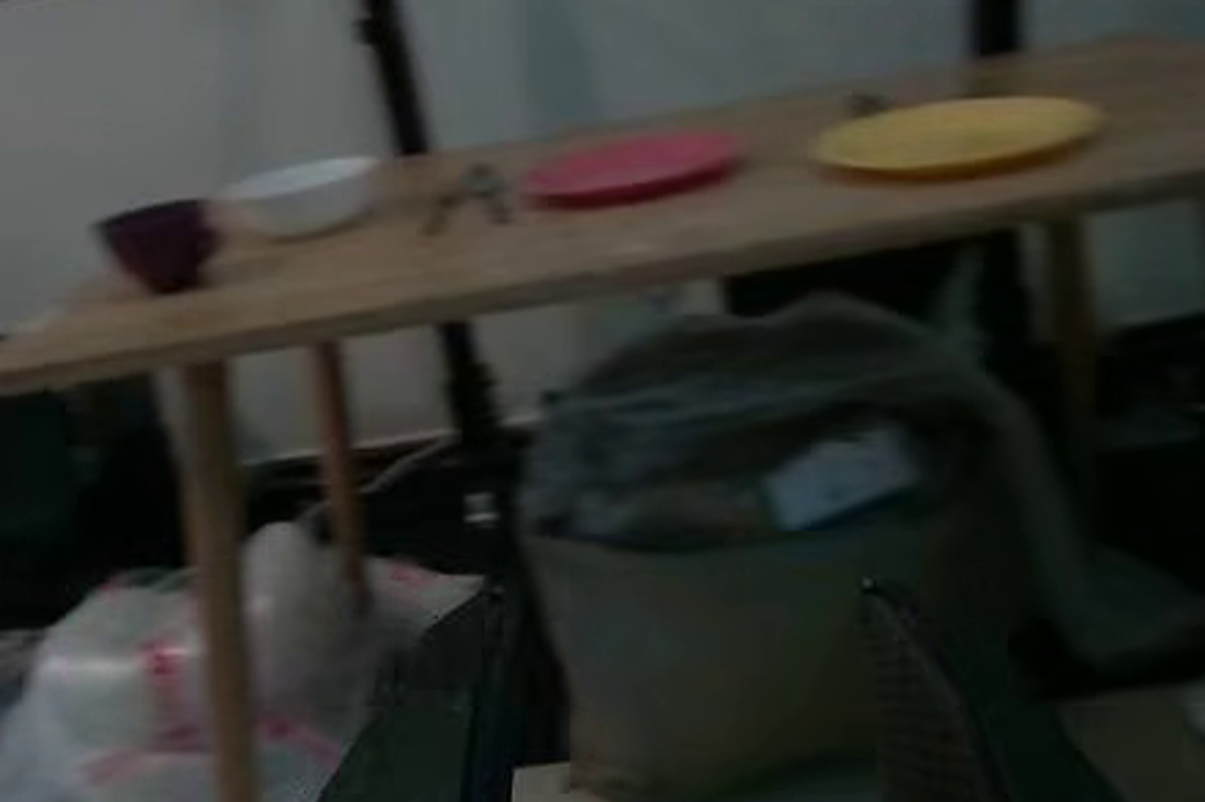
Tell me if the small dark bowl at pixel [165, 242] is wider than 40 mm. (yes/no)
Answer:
Yes
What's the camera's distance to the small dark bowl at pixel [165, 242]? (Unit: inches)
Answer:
About 34.6 in
